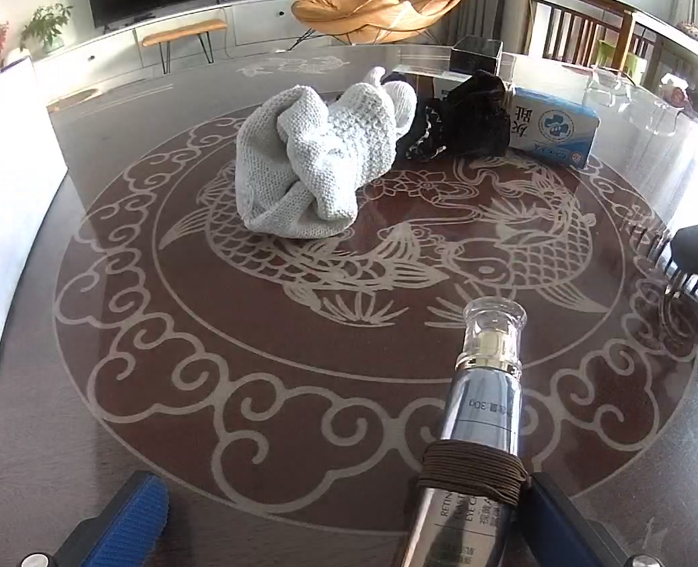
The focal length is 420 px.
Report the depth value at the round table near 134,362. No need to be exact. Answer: About 14 cm
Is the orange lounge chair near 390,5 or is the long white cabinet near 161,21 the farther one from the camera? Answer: The long white cabinet
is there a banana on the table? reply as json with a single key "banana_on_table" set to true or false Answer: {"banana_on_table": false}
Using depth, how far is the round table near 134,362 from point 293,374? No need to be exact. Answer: About 6 cm
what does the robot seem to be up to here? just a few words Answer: tidying or picking up tabletop items
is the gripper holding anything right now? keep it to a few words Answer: nothing clearly gripped, jaws look open
